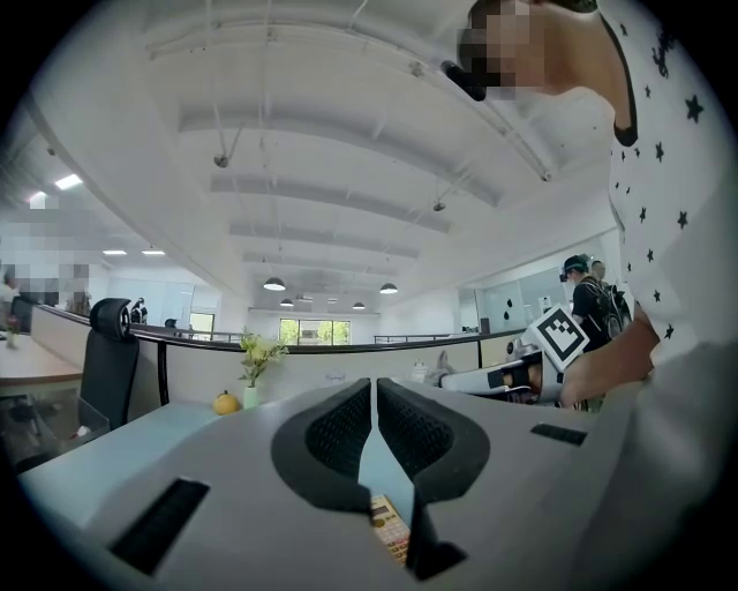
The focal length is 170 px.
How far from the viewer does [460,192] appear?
2.69 meters

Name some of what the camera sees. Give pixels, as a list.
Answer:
- calculator [391, 530]

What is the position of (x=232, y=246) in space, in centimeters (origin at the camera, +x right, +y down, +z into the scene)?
(-384.9, -132.1, 403.3)

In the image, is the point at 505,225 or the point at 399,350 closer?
the point at 399,350

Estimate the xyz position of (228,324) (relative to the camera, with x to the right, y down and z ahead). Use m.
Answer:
(-4.186, 0.928, 4.291)

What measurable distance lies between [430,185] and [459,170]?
61.7cm

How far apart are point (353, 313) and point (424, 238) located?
11.076 feet

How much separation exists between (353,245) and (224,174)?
11.183ft

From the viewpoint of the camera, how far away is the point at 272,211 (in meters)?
3.42

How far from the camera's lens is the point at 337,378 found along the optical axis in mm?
606

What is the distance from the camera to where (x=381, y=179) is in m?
2.86

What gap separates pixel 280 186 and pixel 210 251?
2060 millimetres

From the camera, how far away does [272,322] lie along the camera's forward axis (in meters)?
5.50

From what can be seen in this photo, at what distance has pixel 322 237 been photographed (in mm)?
4486

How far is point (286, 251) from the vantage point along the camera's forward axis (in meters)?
4.82

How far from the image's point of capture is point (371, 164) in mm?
2530

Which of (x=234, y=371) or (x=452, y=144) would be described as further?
(x=452, y=144)

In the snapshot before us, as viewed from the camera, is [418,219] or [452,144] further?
[418,219]
